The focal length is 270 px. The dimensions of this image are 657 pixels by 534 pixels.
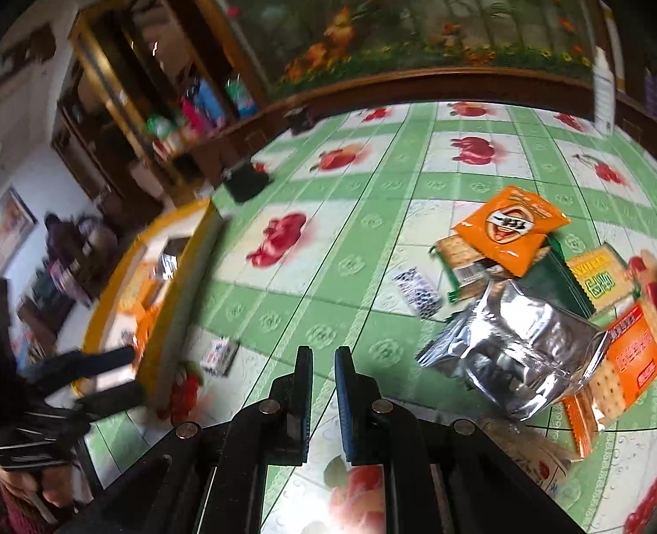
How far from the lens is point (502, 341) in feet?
0.367

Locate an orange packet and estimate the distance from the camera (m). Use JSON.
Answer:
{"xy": [511, 232], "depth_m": 0.156}

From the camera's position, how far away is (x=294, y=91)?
1.181 metres

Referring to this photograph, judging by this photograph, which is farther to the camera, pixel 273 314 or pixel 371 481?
pixel 273 314

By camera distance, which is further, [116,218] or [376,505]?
[116,218]

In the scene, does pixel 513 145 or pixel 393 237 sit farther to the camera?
pixel 513 145

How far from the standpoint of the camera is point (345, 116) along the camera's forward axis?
551 millimetres

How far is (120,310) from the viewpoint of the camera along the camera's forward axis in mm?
295

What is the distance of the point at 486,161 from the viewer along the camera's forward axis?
27.0cm

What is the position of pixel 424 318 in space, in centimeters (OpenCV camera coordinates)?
(6.6, 3.4, 17.3)

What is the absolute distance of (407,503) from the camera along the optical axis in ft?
0.129

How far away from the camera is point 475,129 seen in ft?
1.096

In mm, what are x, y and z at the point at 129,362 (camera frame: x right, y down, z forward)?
(-157, 73, 158)

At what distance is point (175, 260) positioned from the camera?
0.301m

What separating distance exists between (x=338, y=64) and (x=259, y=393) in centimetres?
134.3

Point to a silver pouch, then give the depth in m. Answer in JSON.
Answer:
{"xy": [519, 354], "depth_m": 0.104}

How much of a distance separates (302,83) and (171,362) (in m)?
1.379

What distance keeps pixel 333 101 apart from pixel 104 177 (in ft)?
11.031

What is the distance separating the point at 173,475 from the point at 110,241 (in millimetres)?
3535
